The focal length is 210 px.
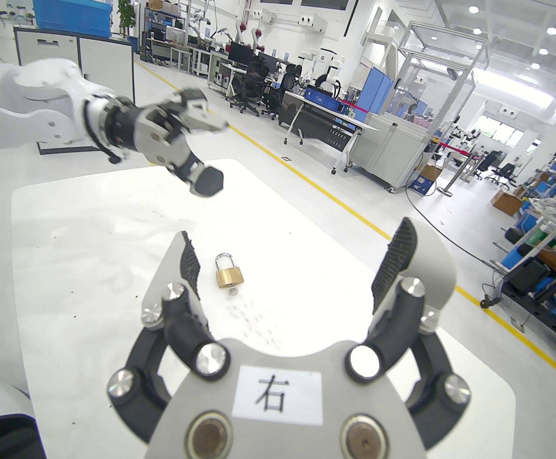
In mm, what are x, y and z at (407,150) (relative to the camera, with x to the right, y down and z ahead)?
(1785, -983, 2965)

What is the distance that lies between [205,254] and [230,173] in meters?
0.365

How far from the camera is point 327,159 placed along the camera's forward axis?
3.656 m

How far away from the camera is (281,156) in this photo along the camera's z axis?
317.1 centimetres

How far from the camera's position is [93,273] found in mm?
330

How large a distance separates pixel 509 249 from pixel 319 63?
4.514 m

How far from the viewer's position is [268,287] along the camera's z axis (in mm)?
404

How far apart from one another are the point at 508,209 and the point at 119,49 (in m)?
7.062

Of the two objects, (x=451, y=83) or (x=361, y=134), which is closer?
(x=451, y=83)

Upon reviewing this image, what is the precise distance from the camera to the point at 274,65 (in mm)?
4819

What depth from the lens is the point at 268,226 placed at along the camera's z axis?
54.6 cm

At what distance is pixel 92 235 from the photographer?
384mm

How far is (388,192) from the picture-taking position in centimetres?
321.4

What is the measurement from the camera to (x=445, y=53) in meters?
2.433

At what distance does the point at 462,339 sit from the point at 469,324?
0.699 ft

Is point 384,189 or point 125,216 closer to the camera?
point 125,216

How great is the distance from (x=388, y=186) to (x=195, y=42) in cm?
637.7

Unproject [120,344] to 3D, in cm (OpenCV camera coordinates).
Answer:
(-23.1, 17.7, 26.8)

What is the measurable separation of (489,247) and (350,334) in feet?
11.319

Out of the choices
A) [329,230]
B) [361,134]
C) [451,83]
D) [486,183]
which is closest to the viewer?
[329,230]

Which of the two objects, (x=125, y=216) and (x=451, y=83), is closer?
(x=125, y=216)

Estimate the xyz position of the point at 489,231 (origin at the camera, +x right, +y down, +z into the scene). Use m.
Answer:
(3.240, 0.195, 3.132)

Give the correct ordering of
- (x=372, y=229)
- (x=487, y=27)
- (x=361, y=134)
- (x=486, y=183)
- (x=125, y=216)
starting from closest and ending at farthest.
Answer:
(x=125, y=216), (x=372, y=229), (x=361, y=134), (x=487, y=27), (x=486, y=183)
